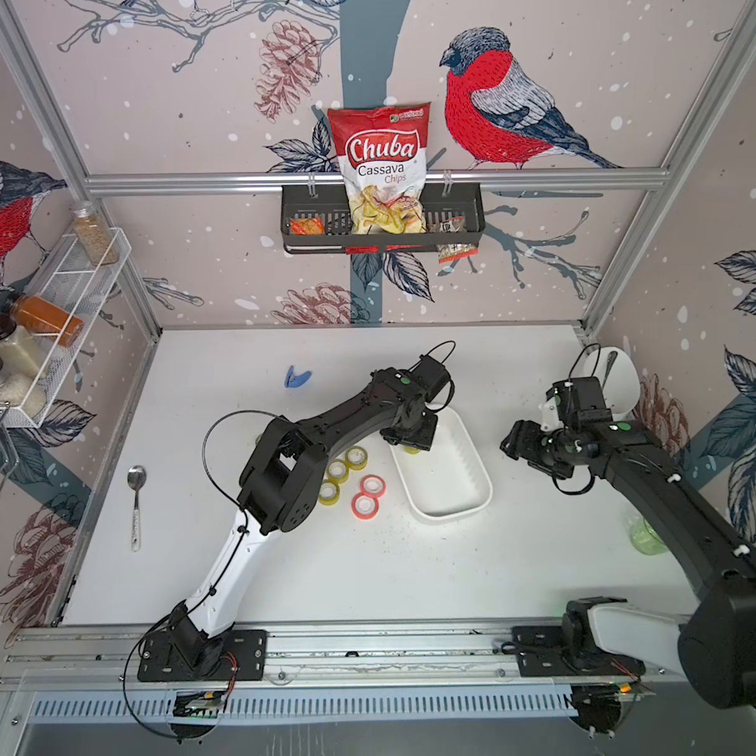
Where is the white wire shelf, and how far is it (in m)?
(43, 355), 0.685 m
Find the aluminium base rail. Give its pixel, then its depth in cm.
(31, 653), 76.6 cm
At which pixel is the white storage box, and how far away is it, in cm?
(450, 479), 94.1 cm
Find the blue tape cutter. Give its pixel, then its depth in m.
(293, 380), 1.095 m
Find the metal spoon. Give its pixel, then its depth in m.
(137, 474), 0.943 m
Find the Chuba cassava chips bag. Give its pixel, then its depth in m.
(380, 151), 0.819 m
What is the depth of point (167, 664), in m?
0.735
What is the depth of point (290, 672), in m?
0.739
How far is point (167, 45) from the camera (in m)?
0.783
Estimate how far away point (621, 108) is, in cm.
86.0
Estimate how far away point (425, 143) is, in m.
0.836
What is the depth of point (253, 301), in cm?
122.2
